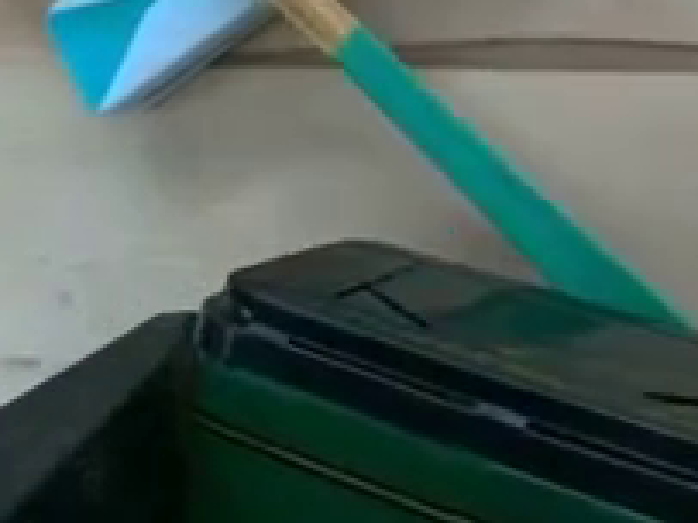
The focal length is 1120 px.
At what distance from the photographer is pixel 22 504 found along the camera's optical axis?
2.83 inches

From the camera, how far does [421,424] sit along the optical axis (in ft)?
0.272

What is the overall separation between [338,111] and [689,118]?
0.130 feet

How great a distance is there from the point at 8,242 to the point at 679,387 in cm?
9.2

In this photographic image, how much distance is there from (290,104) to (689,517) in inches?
2.86

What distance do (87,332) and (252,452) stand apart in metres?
0.060

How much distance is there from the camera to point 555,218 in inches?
4.74

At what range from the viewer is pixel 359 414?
0.085 metres

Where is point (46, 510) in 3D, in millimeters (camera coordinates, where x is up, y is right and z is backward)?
(-16, -19, -74)

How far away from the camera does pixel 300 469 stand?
8.7 cm

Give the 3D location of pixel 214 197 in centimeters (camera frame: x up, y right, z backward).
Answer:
(0.8, -1.6, -13.6)

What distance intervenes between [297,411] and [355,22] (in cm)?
5.1

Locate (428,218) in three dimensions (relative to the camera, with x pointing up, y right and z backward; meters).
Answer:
(0.005, 0.009, -0.127)

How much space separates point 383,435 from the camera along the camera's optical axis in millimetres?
84

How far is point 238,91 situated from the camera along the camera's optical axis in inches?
5.26

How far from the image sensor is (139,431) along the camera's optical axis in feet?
0.290

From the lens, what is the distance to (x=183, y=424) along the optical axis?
0.311ft

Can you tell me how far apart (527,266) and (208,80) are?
0.044 metres
